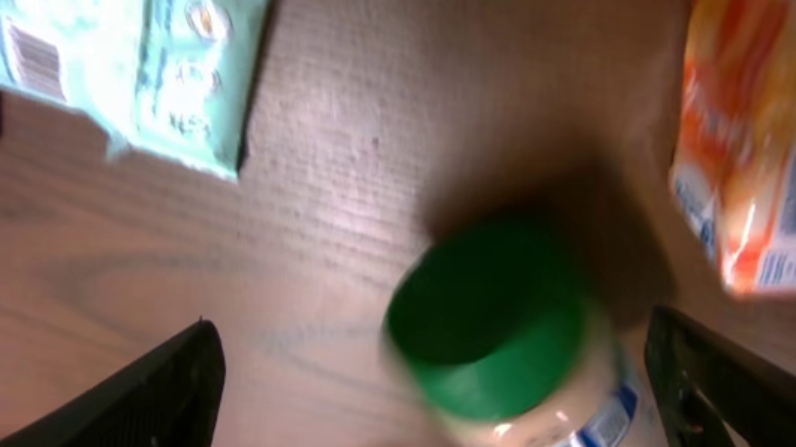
<question>Which way would you flick the orange packet at <795, 53>, left or right from the camera's view, to widen its gap to the dark green cap at <485, 320>?</question>
<answer>right</answer>
<question>Would the orange packet at <795, 53> be in the half of this photo touching the neighbouring image if the neighbour went on the left?</question>
<answer>no</answer>
